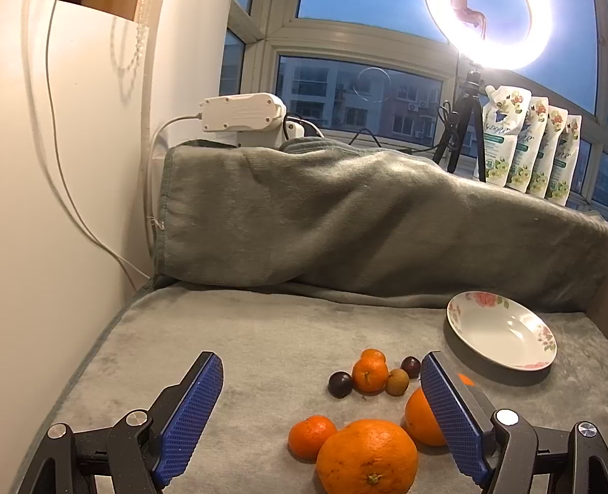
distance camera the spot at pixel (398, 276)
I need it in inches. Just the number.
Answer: 16.9
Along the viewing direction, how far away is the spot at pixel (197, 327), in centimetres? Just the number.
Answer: 35.0
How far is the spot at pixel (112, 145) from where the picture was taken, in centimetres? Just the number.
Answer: 31.2
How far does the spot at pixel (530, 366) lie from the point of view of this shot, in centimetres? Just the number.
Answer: 27.6
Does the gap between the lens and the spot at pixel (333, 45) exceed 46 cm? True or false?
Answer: True.
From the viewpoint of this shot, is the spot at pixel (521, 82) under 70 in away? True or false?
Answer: True.
